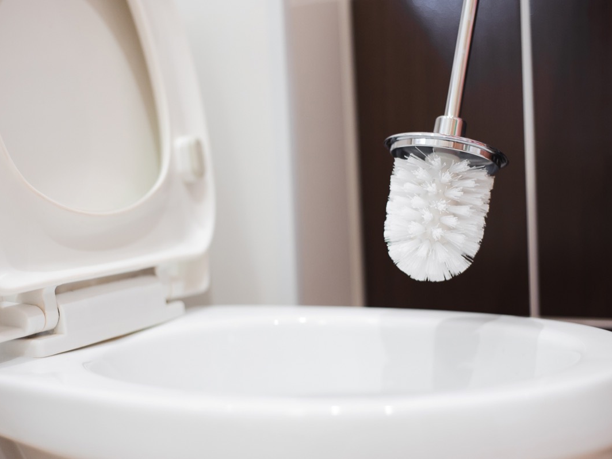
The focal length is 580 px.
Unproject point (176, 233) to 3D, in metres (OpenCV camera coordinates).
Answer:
(-0.13, 0.00, 0.59)

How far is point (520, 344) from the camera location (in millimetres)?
422

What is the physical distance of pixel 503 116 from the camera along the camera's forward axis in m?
0.70

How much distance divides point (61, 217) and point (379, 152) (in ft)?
1.46

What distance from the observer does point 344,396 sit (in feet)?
1.62

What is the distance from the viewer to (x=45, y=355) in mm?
426

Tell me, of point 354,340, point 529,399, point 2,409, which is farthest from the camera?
point 354,340

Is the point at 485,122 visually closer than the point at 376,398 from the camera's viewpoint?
No

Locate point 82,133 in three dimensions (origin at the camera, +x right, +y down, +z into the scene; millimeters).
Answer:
(-202, -87, 524)

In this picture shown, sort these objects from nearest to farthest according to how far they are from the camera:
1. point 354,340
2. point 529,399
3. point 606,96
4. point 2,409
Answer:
point 529,399 → point 2,409 → point 354,340 → point 606,96

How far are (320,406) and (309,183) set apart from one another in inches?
18.7

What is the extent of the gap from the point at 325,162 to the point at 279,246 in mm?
139

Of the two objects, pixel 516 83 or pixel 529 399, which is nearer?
pixel 529 399

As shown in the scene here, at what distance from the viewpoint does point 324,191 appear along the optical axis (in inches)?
29.9

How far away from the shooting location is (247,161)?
706mm

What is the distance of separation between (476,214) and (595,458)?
0.56 feet

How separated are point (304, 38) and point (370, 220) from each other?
10.1 inches

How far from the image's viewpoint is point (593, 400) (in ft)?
0.93

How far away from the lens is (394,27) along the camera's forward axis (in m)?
0.76

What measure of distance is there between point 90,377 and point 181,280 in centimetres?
23

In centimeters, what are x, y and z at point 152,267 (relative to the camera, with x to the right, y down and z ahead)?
(-15, 4, 57)

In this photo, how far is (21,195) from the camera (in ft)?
1.42

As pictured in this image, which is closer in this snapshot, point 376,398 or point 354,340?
point 376,398
